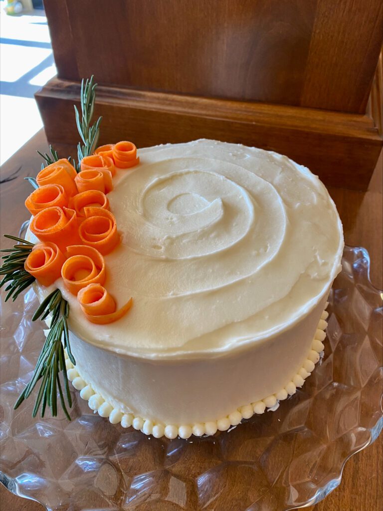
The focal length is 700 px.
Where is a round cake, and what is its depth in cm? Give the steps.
Location: (209, 289)
Endpoints: (142, 430), (273, 152)
Size in pixels = √((273 - 142)² + (430 - 152)²) = 307 px
Actual size ≈ 20.7 cm
Depth = focal length · actual size / size in pixels = 700 · 20.7 / 307 = 47.2 cm
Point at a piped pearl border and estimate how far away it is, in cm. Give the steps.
Location: (210, 425)
Endpoints: (89, 407), (312, 370)
Size in pixels = √((312 - 89)² + (407 - 370)²) = 226 px
Actual size ≈ 15.9 cm
Depth = focal length · actual size / size in pixels = 700 · 15.9 / 226 = 49.2 cm
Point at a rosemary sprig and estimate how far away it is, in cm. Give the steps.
Location: (51, 359)
Endpoints: (43, 416), (58, 289)
Size in pixels = √((58 - 43)² + (416 - 289)²) = 128 px
Actual size ≈ 7.8 cm
Depth = focal length · actual size / size in pixels = 700 · 7.8 / 128 = 42.7 cm
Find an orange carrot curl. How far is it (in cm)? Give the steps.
Location: (100, 305)
Endpoints: (78, 294), (123, 315)
Size in pixels = √((123 - 78)² + (315 - 294)²) = 50 px
Actual size ≈ 3.1 cm
Depth = focal length · actual size / size in pixels = 700 · 3.1 / 50 = 43.4 cm
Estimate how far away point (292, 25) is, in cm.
62.5
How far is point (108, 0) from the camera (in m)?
0.656
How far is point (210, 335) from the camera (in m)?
0.429
